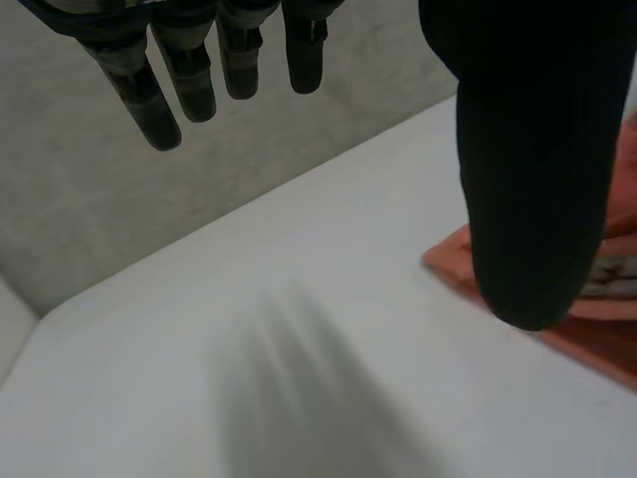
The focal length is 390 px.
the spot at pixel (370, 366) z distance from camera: 26cm.
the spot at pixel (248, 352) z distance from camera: 32cm.
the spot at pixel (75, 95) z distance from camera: 54cm.
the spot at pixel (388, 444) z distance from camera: 21cm.
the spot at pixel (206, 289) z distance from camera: 45cm.
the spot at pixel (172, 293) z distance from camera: 48cm.
